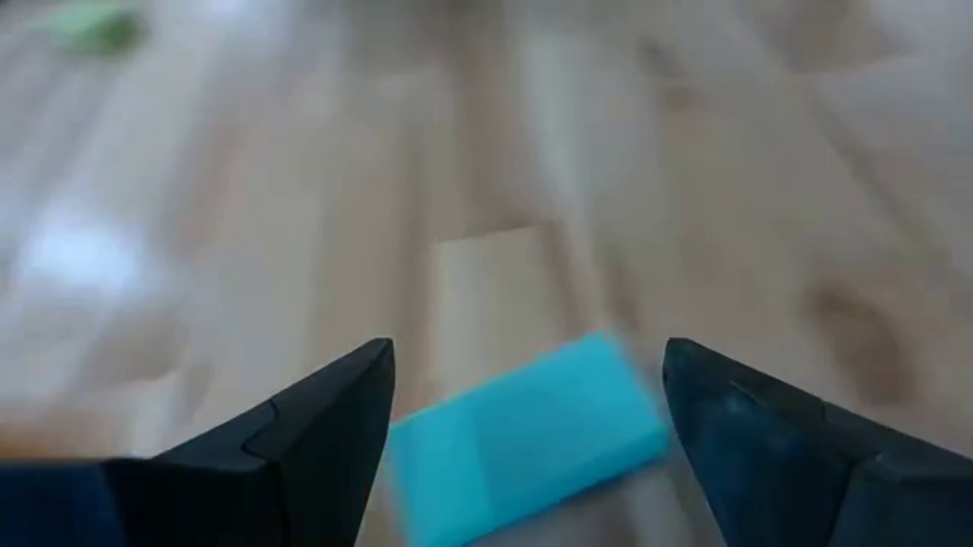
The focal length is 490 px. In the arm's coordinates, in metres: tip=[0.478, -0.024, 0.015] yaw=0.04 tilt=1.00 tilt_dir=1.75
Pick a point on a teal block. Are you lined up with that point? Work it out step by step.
Teal block: at (525, 442)
Where the gripper would land if lowered straight down: (541, 384)
Offset right in the image ≈ -0.005 m
Offset up in the image ≈ -0.013 m
Image right, in the arm's axes = (cos(yaw), sin(yaw)) = (cos(0.04), sin(0.04)) = (0.999, 0.040)
Image up, in the arm's axes = (-sin(yaw), cos(yaw)) = (-0.040, 0.999)
Move = offset right × image right + offset up × image up = -0.005 × (0.999, 0.040) + (-0.013) × (-0.040, 0.999) = (-0.004, -0.013) m
New position = tip + move = (0.478, -0.024) + (-0.004, -0.013) = (0.474, -0.037) m
Length of the move = √((-0.004)² + (-0.013)²) = 0.014 m
Lined up (within 0.02 m)? 0.014 < 0.02, so yes
